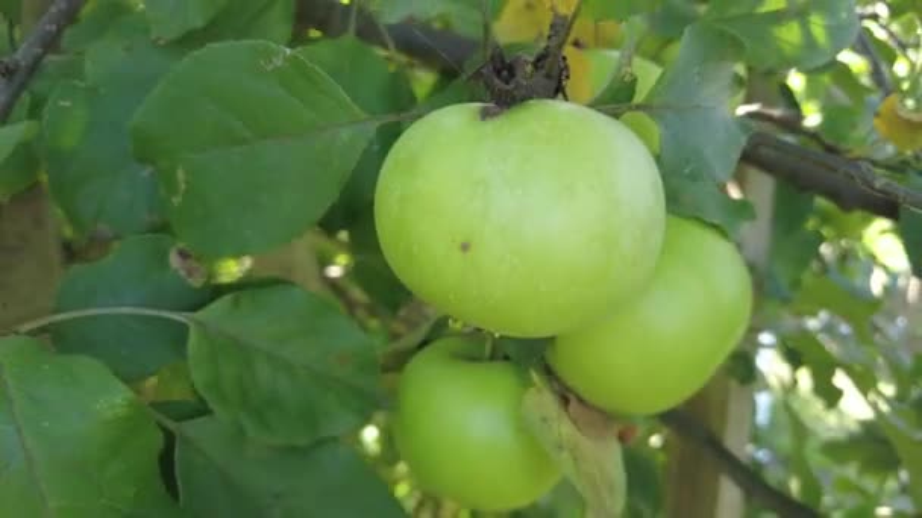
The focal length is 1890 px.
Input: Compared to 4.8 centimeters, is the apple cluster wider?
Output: Yes.
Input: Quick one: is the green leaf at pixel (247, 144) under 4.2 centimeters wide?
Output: No.
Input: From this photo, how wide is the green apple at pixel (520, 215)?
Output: About 7.0 centimeters.
